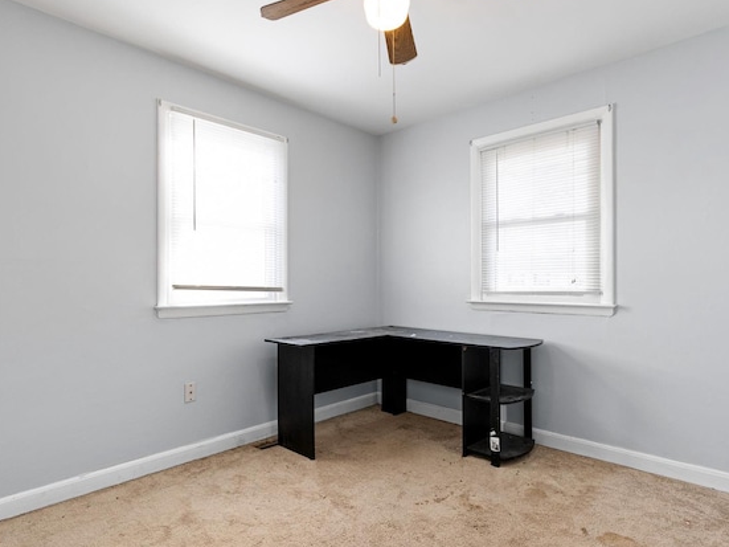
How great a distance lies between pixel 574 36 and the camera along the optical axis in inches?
103

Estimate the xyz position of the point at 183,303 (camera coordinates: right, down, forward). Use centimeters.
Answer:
(-113, 19, 286)

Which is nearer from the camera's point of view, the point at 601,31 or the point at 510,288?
the point at 601,31

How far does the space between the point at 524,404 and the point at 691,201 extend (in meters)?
1.58

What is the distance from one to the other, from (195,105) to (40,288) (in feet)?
4.65

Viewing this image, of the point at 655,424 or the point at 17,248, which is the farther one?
the point at 655,424

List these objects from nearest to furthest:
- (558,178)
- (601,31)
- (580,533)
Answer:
1. (580,533)
2. (601,31)
3. (558,178)

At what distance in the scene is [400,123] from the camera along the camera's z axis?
13.1 ft

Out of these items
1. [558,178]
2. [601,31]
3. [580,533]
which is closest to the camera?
[580,533]

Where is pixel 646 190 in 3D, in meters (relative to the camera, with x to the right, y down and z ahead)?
(1.65, -0.49, 2.79)

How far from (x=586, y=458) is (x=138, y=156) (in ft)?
10.7

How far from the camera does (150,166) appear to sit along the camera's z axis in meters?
2.70

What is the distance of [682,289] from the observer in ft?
8.73

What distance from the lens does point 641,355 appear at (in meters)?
2.80

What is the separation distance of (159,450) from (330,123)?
8.86 ft

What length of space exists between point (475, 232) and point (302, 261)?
4.39 feet

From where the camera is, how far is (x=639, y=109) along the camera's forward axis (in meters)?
2.83

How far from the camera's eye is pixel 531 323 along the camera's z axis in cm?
327

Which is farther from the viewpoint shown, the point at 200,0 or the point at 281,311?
the point at 281,311

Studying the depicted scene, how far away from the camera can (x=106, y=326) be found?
249 cm

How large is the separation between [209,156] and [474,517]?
2.57 metres

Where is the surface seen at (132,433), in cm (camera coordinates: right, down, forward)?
(-131, 91, 258)

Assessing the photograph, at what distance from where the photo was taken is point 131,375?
2587 millimetres
